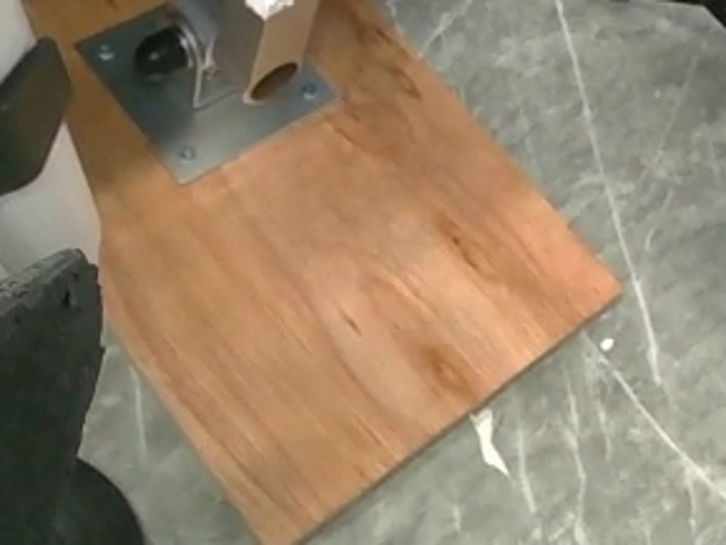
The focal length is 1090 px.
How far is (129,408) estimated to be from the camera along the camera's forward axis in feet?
1.652

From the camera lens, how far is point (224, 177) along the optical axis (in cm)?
54.9

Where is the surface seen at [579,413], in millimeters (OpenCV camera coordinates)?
(107, 69, 538)

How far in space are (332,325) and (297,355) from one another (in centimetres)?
2.3

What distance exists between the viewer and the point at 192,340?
510 mm

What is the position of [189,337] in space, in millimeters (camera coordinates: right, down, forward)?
(-78, 28, 510)

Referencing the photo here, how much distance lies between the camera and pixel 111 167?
54.1cm

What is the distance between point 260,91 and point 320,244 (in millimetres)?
81

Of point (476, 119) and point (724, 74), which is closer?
point (476, 119)

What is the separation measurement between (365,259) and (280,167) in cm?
6.6

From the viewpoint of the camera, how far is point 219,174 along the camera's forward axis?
54.9 centimetres

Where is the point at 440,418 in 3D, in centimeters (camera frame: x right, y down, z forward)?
(3.7, 6.6, 51.2)

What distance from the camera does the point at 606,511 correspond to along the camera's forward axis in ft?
1.704

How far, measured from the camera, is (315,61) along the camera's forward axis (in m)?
0.590

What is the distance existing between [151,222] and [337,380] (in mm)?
118

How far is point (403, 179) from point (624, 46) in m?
0.187

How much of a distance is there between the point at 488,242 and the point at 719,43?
23.4 centimetres

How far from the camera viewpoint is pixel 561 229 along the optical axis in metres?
0.569

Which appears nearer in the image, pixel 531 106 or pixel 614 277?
pixel 614 277

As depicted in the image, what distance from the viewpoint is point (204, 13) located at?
50.9cm

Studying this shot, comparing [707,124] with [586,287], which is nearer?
[586,287]
